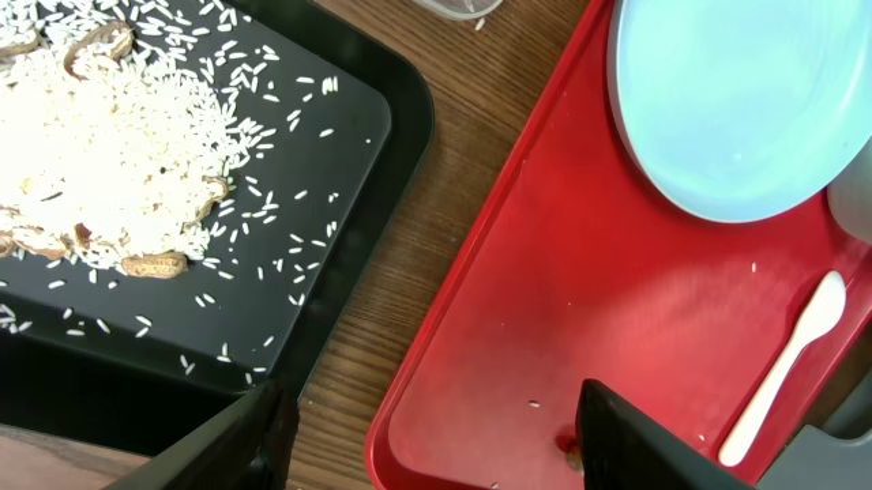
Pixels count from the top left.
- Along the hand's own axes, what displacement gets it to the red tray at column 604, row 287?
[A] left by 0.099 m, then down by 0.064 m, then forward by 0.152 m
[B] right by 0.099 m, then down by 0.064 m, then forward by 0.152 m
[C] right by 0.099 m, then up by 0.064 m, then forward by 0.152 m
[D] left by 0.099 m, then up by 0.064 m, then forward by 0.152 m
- [B] right by 0.099 m, then down by 0.064 m, then forward by 0.152 m
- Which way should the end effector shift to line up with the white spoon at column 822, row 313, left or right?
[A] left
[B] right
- [B] right
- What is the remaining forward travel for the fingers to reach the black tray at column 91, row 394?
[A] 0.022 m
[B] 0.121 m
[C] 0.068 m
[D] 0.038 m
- [C] 0.068 m
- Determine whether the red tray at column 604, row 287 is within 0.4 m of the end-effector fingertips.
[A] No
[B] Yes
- [B] Yes
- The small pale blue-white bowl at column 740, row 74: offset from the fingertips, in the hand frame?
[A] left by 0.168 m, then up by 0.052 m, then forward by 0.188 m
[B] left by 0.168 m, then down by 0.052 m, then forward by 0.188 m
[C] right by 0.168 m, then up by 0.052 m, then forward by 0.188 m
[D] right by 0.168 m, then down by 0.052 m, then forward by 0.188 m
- [C] right by 0.168 m, then up by 0.052 m, then forward by 0.188 m
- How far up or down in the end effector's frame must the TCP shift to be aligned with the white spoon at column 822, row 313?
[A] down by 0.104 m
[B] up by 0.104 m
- [A] down by 0.104 m
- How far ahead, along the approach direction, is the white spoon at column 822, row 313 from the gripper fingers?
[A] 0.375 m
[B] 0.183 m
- [B] 0.183 m
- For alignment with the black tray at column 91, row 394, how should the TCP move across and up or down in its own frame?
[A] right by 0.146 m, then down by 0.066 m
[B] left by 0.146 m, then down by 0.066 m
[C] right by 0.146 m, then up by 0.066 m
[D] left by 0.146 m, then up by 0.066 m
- [B] left by 0.146 m, then down by 0.066 m
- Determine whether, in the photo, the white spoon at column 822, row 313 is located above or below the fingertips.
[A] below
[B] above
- [B] above
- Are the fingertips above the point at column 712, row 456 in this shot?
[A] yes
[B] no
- [A] yes
